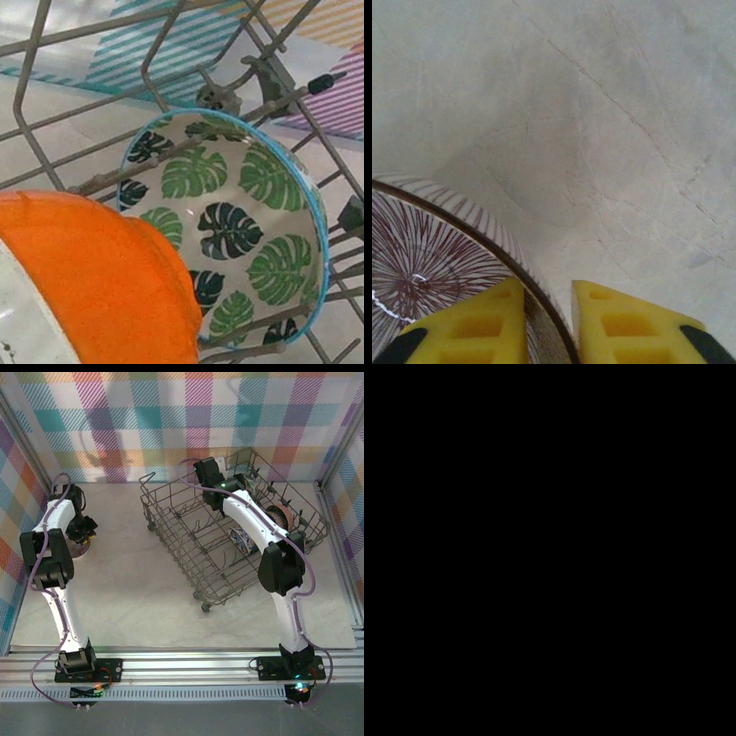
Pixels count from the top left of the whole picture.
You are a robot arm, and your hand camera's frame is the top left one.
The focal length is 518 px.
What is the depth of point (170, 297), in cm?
16.2
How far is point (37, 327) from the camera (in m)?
0.229
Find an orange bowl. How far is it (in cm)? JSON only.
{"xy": [100, 310], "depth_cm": 14.0}
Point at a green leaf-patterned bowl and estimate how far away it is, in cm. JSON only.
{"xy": [245, 205], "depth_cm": 28.4}
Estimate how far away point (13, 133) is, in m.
0.279
